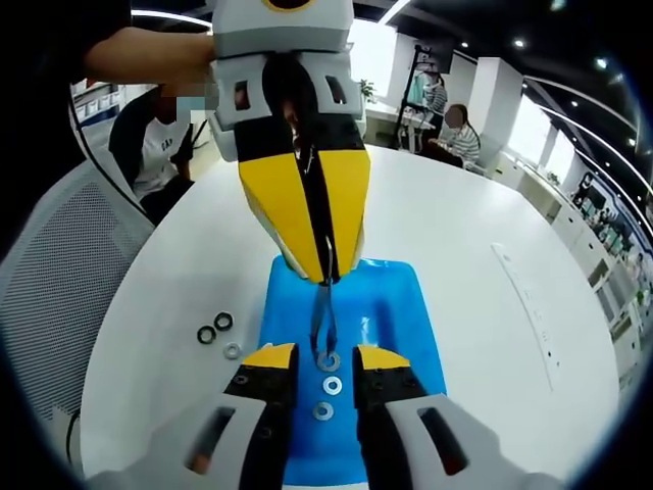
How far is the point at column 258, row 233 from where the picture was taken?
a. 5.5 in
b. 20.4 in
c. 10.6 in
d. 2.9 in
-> c.
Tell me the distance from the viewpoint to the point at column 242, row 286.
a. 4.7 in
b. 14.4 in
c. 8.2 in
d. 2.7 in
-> c.
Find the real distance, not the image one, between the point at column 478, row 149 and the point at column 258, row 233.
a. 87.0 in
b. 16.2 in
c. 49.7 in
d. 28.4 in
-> a.
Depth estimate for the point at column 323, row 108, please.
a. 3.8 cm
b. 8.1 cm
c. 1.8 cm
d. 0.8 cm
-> b.
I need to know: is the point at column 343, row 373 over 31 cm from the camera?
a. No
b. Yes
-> a.
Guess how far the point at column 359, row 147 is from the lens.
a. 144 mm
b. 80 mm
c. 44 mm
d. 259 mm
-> b.
